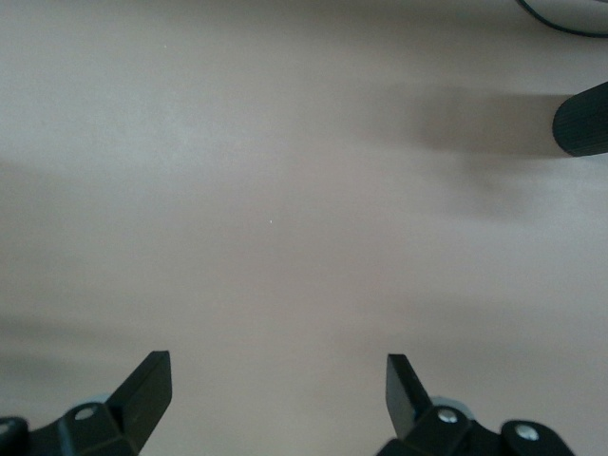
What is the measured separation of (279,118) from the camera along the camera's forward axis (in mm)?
579

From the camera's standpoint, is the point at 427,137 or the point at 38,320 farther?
the point at 38,320

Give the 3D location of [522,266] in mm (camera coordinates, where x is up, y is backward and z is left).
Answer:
(-60, -590, -350)

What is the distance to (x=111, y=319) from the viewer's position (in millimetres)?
615

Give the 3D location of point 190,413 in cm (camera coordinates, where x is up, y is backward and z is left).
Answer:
(-31.6, -62.6, 19.9)

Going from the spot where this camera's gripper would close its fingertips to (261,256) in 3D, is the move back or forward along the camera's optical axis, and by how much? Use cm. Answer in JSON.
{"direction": "forward", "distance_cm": 43.5}

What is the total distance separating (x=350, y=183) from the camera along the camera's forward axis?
58.6 cm

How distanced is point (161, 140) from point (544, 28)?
0.621 meters

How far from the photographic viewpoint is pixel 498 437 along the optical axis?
0.101m

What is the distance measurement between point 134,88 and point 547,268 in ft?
2.374

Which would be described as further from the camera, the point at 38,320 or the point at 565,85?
the point at 38,320

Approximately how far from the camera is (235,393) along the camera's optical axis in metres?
0.621

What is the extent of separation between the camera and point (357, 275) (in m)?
0.598

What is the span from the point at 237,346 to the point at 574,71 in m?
0.689

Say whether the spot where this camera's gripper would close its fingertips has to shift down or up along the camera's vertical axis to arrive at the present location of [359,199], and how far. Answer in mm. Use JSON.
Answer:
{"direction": "up", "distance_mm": 107}

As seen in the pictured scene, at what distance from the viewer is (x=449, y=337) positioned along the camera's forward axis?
0.603 m

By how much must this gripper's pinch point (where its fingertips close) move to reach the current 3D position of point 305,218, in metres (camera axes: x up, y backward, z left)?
(0.077, -0.428, -0.009)

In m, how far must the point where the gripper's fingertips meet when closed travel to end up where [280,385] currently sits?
0.498

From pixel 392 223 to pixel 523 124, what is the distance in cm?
25.6

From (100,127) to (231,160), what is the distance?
0.219 meters

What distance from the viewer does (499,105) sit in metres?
0.570

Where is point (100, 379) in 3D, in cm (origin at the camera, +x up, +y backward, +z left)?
(-25.8, -62.5, 35.4)

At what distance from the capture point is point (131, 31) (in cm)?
57.3

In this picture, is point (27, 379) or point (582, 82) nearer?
point (582, 82)

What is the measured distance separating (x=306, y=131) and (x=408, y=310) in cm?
33.2
